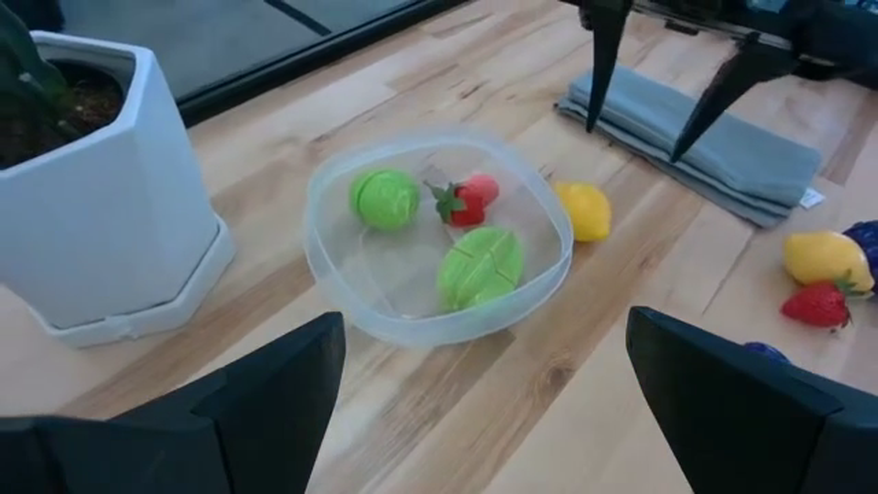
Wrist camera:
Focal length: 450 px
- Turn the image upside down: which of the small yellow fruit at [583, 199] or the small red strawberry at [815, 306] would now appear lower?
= the small yellow fruit
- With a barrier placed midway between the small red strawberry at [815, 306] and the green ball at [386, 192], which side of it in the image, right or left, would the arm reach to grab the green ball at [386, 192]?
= left
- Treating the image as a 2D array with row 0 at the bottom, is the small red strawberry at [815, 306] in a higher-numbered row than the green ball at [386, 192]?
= no
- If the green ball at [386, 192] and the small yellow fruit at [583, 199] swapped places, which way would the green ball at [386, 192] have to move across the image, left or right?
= right
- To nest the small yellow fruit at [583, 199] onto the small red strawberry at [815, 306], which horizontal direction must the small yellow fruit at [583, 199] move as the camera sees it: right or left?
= right
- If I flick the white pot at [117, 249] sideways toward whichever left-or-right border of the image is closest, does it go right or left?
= left
